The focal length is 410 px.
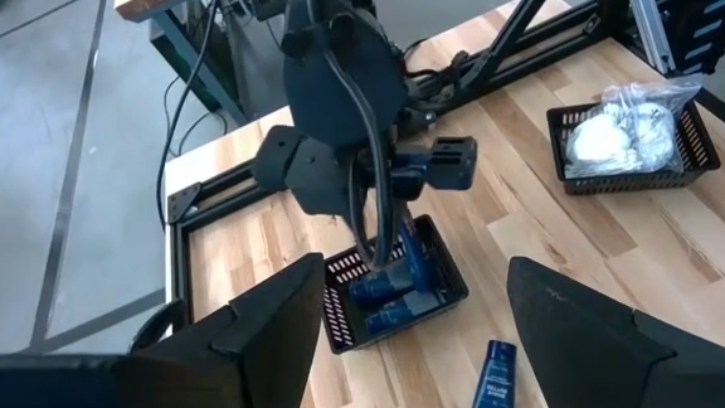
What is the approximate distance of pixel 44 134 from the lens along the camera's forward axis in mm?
2960

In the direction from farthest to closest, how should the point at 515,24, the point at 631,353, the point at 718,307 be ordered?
the point at 515,24 → the point at 718,307 → the point at 631,353

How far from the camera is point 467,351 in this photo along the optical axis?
17.04 inches

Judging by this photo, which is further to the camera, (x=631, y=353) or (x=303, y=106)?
(x=303, y=106)

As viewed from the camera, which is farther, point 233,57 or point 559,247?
point 233,57

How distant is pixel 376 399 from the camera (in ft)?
1.430

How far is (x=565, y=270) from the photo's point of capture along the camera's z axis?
446mm

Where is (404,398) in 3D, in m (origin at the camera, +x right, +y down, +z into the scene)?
(0.045, 0.207, 0.428)

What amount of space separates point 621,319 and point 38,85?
14.550ft

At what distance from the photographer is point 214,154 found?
2.456 feet

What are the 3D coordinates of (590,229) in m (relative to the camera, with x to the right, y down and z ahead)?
(0.267, 0.030, 0.462)

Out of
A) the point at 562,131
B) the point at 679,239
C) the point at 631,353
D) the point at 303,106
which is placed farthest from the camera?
the point at 562,131

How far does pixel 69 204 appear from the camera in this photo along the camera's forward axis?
2393 mm

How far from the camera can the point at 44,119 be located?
3.080 m

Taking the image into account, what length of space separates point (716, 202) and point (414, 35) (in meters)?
2.044

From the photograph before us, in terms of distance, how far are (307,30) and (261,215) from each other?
0.467m

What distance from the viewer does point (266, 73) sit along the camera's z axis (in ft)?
7.533

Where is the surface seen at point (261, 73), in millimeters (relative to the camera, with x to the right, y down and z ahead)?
(-563, -727, 2309)

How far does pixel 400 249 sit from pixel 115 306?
180.8 cm

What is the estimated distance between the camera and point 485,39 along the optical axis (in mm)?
694

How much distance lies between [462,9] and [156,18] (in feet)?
5.138

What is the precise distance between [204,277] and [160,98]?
2517 millimetres

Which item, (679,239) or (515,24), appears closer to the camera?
(679,239)
